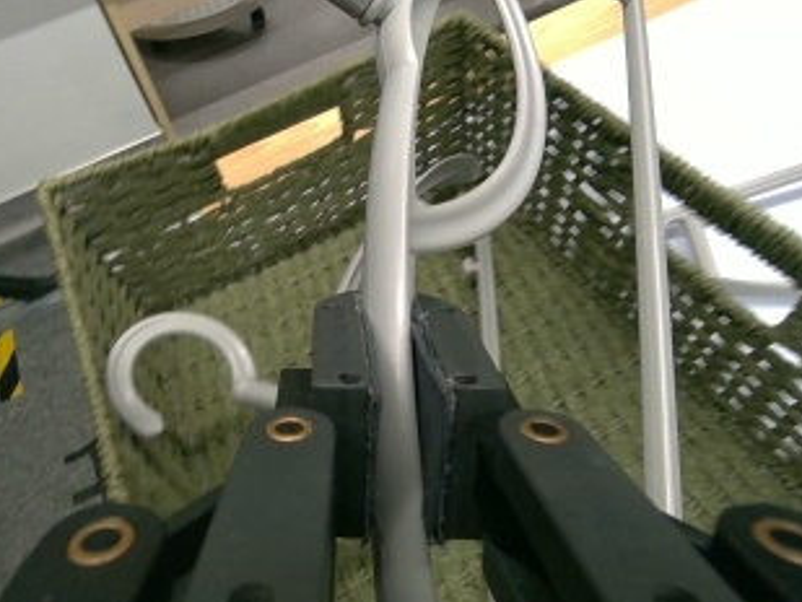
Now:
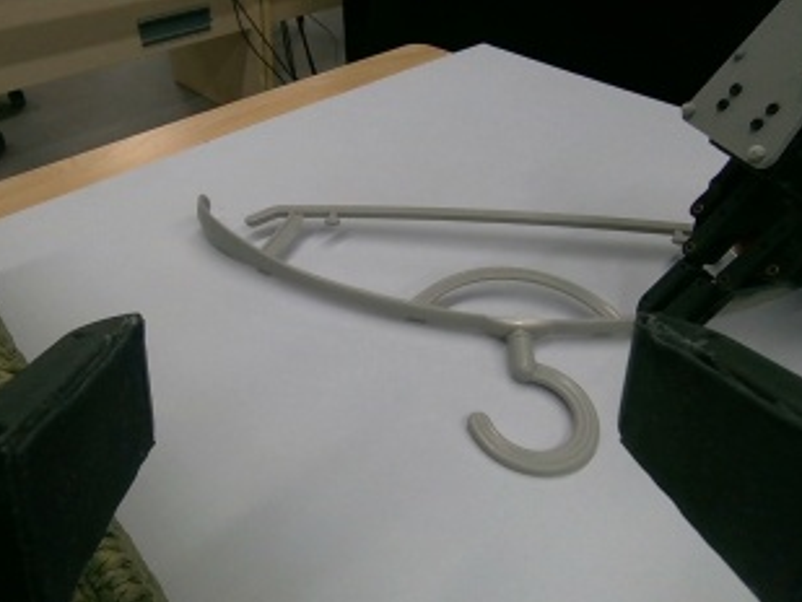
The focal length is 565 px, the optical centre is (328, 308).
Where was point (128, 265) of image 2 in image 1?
hidden
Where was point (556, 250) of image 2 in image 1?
out of view
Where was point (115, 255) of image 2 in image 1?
hidden
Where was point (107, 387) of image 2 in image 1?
on the gripper
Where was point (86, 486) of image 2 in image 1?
on the gripper
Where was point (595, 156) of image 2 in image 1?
out of view
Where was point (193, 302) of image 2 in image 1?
hidden
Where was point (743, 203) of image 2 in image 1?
out of view
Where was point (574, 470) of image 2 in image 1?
out of view
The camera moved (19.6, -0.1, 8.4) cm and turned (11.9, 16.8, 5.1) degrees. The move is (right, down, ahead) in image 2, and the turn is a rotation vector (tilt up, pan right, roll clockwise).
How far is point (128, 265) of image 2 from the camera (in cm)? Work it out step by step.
In image 1: hidden, so can't triangulate
Estimated depth ≈ 36.8 cm
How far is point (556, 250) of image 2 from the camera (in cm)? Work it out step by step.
In image 1: out of view, so can't triangulate
Estimated depth ≈ 38.5 cm
